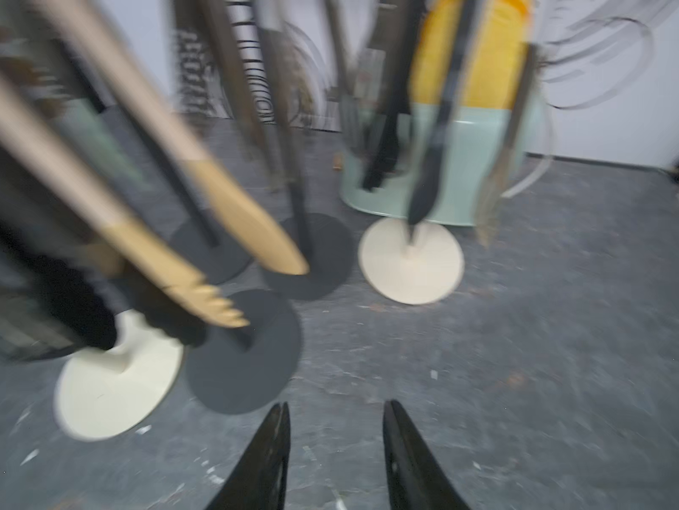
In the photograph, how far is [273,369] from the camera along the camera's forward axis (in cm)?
32.9

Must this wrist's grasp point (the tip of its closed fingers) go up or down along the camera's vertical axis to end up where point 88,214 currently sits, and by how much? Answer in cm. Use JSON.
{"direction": "up", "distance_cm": 6.4}

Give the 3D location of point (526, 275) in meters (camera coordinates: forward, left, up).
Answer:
(0.383, -0.250, -0.026)

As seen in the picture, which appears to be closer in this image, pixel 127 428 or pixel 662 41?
pixel 127 428

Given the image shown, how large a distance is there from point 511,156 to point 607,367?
27.8cm

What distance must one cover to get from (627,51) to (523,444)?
1.637 ft

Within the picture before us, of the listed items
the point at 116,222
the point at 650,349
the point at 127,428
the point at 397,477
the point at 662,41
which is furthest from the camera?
the point at 662,41

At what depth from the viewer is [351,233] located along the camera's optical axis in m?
0.433

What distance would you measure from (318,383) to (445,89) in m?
0.288

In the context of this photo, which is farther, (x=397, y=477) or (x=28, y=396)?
(x=28, y=396)

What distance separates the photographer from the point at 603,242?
0.404 metres

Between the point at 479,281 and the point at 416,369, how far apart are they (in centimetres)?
14.5

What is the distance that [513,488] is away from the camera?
26.6cm

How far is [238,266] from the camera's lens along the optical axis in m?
0.408

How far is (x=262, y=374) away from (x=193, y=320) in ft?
0.604

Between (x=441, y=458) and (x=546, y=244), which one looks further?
(x=546, y=244)

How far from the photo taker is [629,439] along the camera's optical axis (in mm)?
282

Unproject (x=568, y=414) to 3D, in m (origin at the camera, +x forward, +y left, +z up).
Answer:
(0.296, -0.236, -0.153)

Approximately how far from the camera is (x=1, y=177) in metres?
0.091

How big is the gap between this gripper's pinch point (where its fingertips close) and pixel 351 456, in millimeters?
233

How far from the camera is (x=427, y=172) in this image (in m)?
0.179

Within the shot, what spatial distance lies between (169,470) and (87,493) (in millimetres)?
79

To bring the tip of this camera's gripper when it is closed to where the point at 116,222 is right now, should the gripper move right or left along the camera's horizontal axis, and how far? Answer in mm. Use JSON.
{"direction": "left", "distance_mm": 86}

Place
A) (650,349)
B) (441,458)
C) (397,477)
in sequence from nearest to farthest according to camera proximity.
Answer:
(397,477) < (441,458) < (650,349)

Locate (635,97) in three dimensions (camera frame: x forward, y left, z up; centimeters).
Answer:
(43.1, -44.5, 22.0)

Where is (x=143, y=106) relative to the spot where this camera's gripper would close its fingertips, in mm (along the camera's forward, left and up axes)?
(16, 77, 105)

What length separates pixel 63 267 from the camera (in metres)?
0.124
